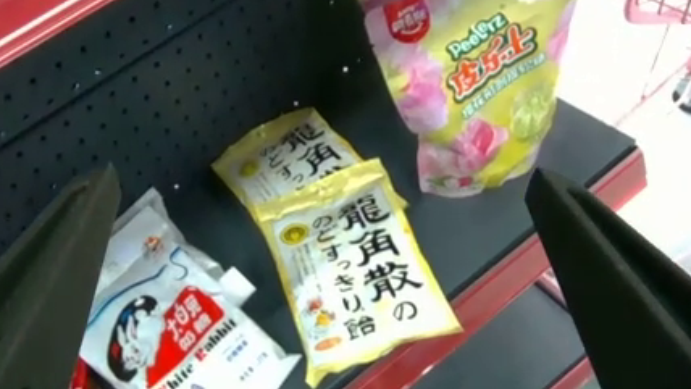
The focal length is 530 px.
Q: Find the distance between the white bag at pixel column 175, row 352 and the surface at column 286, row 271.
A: approximately 4.8 in
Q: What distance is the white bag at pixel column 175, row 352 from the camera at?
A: approximately 17.1 in
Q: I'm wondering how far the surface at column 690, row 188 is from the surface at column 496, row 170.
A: approximately 31.3 in
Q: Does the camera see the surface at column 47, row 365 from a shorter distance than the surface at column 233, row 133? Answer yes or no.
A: yes
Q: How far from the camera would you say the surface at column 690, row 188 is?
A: approximately 43.6 in
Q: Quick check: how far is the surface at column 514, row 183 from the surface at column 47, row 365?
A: approximately 19.5 in
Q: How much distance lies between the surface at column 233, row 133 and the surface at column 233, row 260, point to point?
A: approximately 6.1 in
